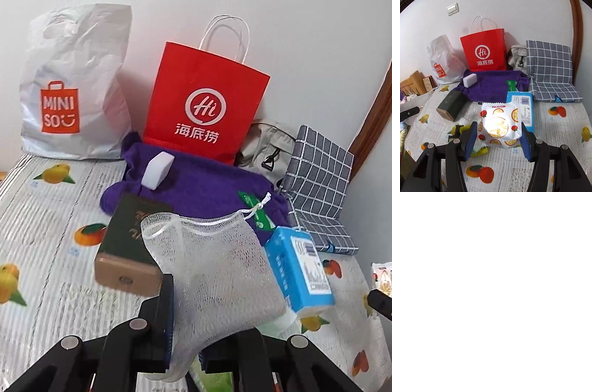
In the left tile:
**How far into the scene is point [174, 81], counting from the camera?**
I'd say 40.4cm.

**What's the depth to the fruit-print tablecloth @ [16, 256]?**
Its depth is about 22.6cm.

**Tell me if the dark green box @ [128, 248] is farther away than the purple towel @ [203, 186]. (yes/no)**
No

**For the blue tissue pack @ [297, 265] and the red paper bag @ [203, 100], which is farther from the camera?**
Farther: the red paper bag

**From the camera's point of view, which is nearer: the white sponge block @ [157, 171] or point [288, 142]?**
Looks like the white sponge block @ [157, 171].

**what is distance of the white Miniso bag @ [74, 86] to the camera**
Maybe 29.5cm.

